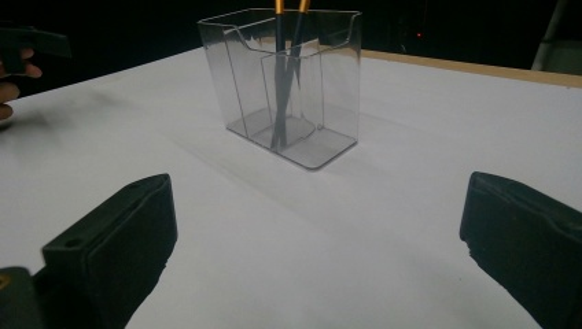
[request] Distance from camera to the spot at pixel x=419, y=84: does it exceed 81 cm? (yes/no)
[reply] no
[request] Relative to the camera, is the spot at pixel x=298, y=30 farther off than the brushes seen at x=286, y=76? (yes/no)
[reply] yes
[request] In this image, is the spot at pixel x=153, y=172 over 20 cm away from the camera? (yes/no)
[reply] yes
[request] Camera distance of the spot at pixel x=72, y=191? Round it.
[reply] 25 cm, roughly.
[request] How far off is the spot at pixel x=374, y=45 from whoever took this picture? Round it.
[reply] Its depth is about 156 cm.
